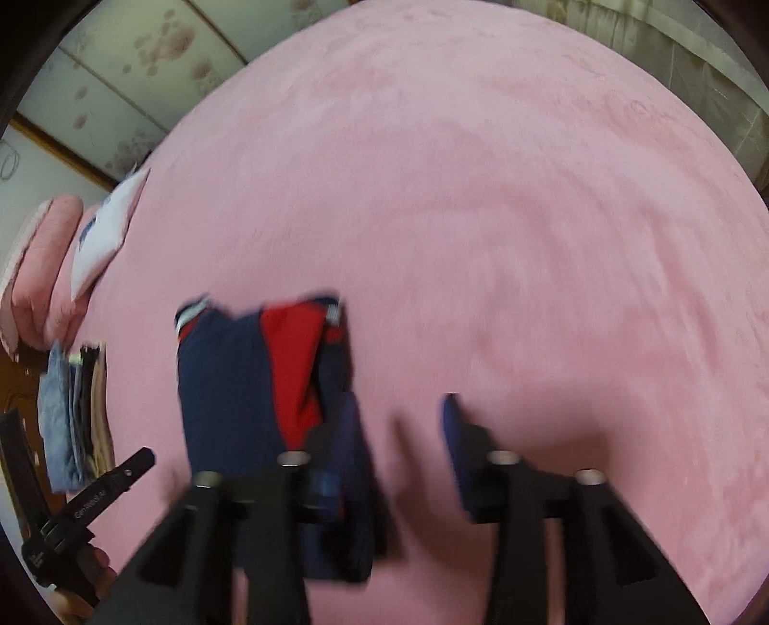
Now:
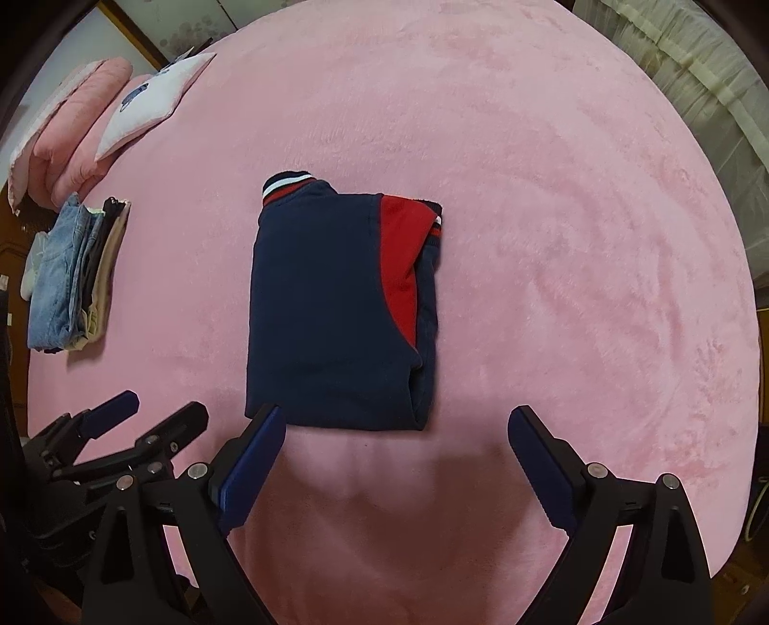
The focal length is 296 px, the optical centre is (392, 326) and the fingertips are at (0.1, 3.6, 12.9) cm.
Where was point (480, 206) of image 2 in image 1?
[386, 272]
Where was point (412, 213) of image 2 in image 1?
[295, 324]
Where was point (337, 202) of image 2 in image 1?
[225, 335]
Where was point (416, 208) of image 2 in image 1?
[299, 317]
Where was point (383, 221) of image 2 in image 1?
[269, 341]
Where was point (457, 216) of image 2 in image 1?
[360, 297]
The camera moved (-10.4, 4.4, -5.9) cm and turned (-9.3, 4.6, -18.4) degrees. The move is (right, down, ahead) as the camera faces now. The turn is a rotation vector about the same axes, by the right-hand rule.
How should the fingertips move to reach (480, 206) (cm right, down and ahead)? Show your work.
Match in image 1: (386, 272)
Lens distortion: too large to triangulate
Depth by eye ~ 30.4 cm
Right of the camera ~ 10.0 cm
Down from the camera ~ -13.5 cm
From the fingertips = (right, down, depth) - fingertips = (10.0, -13.5, 30.4) - (0.1, 3.6, 12.9) = (9.9, -17.1, 17.5) cm
Between the fingers? no
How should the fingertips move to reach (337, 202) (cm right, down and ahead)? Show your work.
Match in image 1: (225, 335)
Lens distortion: too large to triangulate
Depth by eye ~ 26.8 cm
Right of the camera ~ -5.4 cm
Down from the camera ~ -12.1 cm
From the fingertips = (right, down, depth) - fingertips = (-5.4, -12.1, 26.8) - (0.1, 3.6, 12.9) = (-5.5, -15.7, 13.9) cm
Between the fingers? no
